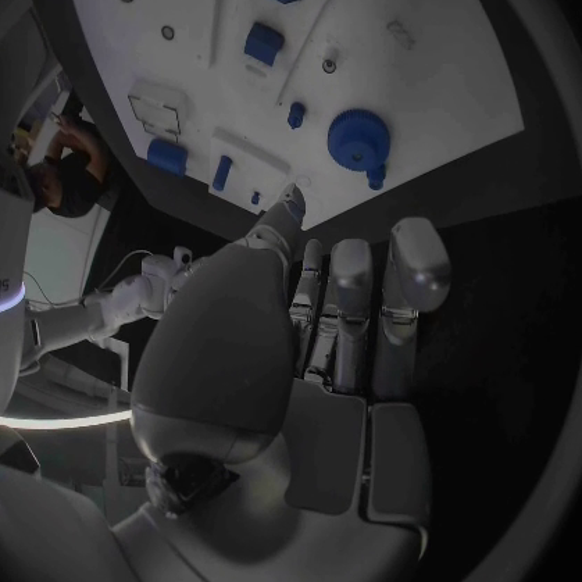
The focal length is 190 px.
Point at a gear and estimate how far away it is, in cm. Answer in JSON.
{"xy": [354, 140], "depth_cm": 14.5}
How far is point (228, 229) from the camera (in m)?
0.58
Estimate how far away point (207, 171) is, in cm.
30.4
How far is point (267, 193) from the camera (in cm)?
29.2
